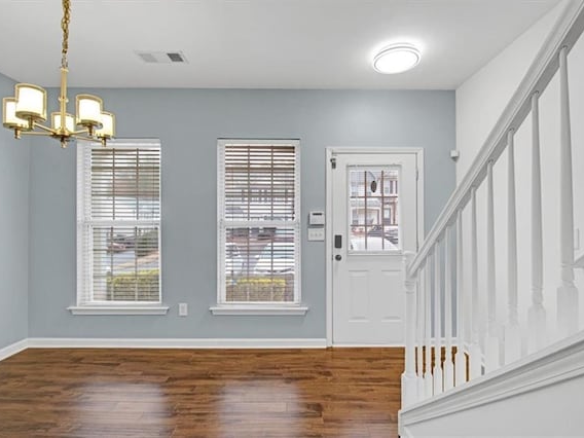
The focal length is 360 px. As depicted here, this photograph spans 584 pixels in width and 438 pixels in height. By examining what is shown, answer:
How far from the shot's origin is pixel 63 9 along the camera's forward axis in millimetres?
2392

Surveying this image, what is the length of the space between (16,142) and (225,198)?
2.09m

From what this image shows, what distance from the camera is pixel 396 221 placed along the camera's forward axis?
377 cm

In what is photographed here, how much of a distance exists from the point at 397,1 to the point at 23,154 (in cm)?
369

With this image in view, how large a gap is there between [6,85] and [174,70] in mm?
1608

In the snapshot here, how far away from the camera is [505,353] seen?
3.80 ft

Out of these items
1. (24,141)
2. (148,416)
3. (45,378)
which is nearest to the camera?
(148,416)

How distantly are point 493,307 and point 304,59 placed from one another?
2.56 m

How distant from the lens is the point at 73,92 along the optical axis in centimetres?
373

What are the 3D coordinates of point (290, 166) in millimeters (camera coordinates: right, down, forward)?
(-16, -555, 3801)

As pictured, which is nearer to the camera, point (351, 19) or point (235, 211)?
point (351, 19)

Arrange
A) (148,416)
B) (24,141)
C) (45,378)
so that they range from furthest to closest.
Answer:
(24,141), (45,378), (148,416)

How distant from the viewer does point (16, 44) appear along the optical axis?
112 inches

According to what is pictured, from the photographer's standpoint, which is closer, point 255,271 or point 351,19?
point 351,19

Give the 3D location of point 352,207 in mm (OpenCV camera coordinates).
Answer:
(628, -123, 3781)

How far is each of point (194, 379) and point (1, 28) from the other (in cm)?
300

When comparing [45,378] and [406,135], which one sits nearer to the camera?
[45,378]

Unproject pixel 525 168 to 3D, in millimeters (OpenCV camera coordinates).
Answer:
(1689, -367, 2620)

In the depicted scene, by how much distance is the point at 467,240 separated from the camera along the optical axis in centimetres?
360

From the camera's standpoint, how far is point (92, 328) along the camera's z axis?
12.1 ft

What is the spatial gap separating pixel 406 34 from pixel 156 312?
11.1ft

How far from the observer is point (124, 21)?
2.55m

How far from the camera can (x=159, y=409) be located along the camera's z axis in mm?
2445
